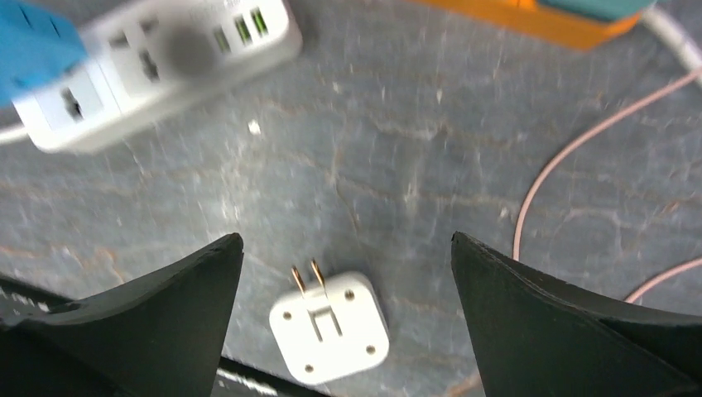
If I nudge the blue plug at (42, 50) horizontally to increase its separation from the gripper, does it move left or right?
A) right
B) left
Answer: B) left
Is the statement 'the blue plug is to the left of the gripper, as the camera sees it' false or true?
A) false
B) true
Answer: B) true
